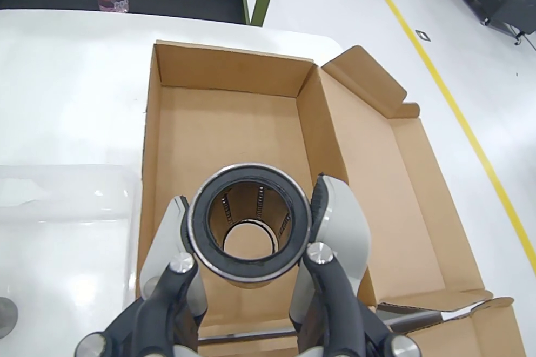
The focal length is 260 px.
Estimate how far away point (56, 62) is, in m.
0.342
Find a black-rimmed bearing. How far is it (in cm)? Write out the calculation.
Pixel: (250, 268)
Endpoints: (217, 275), (283, 171)
Size in pixels = √((283 - 217)² + (275 - 171)²) = 123 px
Real size ≈ 5.1 cm
Distance from the camera = focal length × real size / size in pixels = 260 × 5.1 / 123 = 10.8 cm
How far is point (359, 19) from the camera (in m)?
1.776
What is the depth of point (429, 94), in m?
1.635
